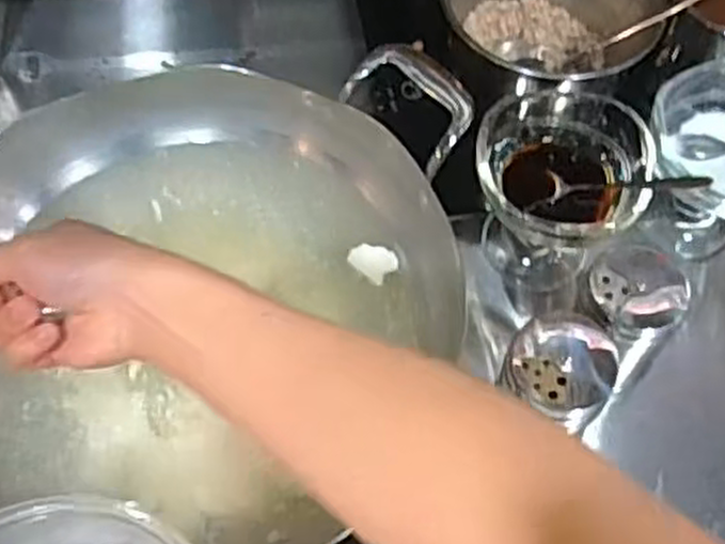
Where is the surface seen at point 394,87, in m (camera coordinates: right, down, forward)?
(0.026, -0.150, 0.681)

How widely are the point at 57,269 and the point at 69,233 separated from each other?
20 millimetres

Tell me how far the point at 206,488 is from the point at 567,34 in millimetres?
450

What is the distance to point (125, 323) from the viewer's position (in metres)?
0.392

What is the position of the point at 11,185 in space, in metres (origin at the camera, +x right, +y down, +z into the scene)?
(-0.231, -0.058, 0.574)

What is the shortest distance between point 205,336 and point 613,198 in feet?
1.032

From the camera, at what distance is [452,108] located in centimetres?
58.6

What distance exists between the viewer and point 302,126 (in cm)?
62.7

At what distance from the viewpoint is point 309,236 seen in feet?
2.115

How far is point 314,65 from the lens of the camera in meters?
0.724

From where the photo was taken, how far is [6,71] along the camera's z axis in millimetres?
719

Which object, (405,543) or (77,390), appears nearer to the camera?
(405,543)

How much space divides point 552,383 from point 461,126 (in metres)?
0.200

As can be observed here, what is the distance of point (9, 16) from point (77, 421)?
0.387m

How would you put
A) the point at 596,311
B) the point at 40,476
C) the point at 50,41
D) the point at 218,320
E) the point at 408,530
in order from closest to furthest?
the point at 408,530 → the point at 218,320 → the point at 596,311 → the point at 40,476 → the point at 50,41

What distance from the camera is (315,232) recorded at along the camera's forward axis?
64.3cm

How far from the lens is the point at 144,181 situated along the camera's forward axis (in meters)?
0.657

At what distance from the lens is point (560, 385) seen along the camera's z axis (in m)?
0.478

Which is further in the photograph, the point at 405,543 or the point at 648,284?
the point at 648,284

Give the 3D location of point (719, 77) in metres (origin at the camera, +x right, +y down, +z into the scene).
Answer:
(0.270, -0.147, 0.623)

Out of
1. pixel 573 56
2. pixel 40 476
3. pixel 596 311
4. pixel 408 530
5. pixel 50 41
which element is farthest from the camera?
pixel 50 41

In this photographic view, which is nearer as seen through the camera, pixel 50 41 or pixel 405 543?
pixel 405 543

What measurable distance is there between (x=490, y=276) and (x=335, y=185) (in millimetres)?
138
